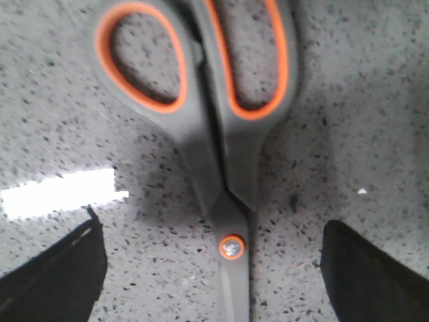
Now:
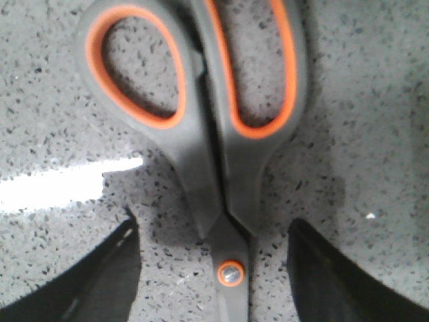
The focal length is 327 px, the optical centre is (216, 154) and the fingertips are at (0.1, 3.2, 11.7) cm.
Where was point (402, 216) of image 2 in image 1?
[392, 190]
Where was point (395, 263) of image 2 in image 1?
[387, 236]
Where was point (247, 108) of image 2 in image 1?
[243, 93]
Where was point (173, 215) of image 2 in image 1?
[177, 195]
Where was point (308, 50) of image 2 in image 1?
[298, 39]
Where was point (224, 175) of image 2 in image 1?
[224, 155]
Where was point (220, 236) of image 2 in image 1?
[221, 212]
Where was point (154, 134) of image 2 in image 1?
[158, 118]
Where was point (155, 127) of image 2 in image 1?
[159, 112]
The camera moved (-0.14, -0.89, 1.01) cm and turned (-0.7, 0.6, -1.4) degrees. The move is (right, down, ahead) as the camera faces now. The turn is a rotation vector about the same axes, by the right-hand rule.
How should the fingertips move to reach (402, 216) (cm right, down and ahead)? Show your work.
Same point in image 1: (392, 190)
Lens distortion: small
With the camera's turn undone = (392, 190) rotated by (0.7, -0.6, 1.4) degrees = (387, 190)
Parallax in y = 190 - 216 = -26 px
Pixels from centre = 190 - 154 = 36 px
Depth = (focal length * move down - pixels from centre * move ahead) / parallax = (327 * (-0.89) - 36 * 1.01) / (-26) = (-291.03 - 36.36) / (-26) = -327.39 / (-26) = 12.6 cm
Right of the camera = (x - centre x) * depth / focal length = (402 - 216) * 12.6 / 327 = 7.2 cm
Down from the camera = (y - centre y) * depth / focal length = (216 - 154) * 12.6 / 327 = 2.4 cm
From the fingertips = (right, down, depth) - fingertips = (7.2, 2.4, 12.6) - (0.1, 3.2, 11.7) = (7.1, -0.8, 0.9) cm
Would closing now pinch that exact spot? no
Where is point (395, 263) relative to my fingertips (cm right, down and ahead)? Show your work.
Same point in image 1: (387, 236)
Lens distortion: small
With the camera's turn undone = (387, 236) rotated by (0.7, -0.6, 1.4) degrees = (380, 235)
Parallax in y = 235 - 263 = -28 px
Pixels from centre = 235 - 154 = 81 px
Depth = (focal length * move down - pixels from centre * move ahead) / parallax = (327 * (-0.89) - 81 * 1.01) / (-28) = (-291.03 - 81.81) / (-28) = -372.84 / (-28) = 13.3 cm
Right of the camera = (x - centre x) * depth / focal length = (395 - 216) * 13.3 / 327 = 7.3 cm
Down from the camera = (y - centre y) * depth / focal length = (263 - 154) * 13.3 / 327 = 4.4 cm
From the fingertips = (right, down, depth) - fingertips = (7.3, 4.4, 13.3) - (0.1, 3.2, 11.7) = (7.2, 1.2, 1.6) cm
Would closing now pinch that exact spot? no
